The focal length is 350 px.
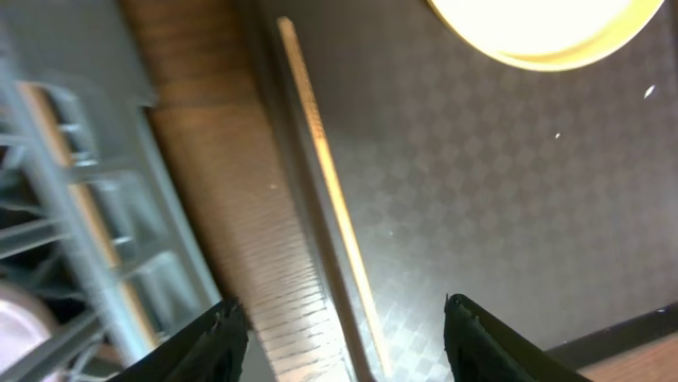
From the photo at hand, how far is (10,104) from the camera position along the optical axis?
0.342ft

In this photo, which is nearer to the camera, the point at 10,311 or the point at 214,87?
the point at 10,311

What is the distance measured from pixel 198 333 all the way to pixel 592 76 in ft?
0.921

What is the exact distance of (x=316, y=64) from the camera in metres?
0.209

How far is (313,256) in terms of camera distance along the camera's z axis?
0.224 m

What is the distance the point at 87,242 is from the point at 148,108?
11.5cm

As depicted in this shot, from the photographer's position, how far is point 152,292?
147mm

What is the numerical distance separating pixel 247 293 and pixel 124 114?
125mm

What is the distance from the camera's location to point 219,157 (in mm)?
209

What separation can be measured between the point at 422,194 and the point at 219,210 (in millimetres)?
130

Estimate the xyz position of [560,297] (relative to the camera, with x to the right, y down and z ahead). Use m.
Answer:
(0.161, 0.078, 0.250)

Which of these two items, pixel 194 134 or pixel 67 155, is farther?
pixel 194 134

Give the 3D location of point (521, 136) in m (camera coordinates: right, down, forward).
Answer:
(0.122, -0.038, 0.232)

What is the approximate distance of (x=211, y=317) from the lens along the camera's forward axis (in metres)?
0.078

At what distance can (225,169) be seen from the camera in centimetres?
21.1

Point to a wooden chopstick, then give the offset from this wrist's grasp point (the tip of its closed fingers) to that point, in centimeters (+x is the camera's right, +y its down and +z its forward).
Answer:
(333, 186), offset (-0.4, -3.7, 12.4)

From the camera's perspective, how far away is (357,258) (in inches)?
8.92

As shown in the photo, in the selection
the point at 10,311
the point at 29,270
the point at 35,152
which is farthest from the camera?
the point at 29,270
